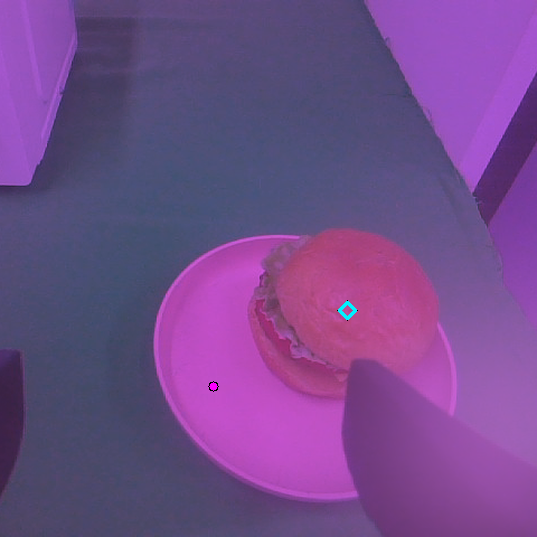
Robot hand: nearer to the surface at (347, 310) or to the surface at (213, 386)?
The surface at (347, 310)

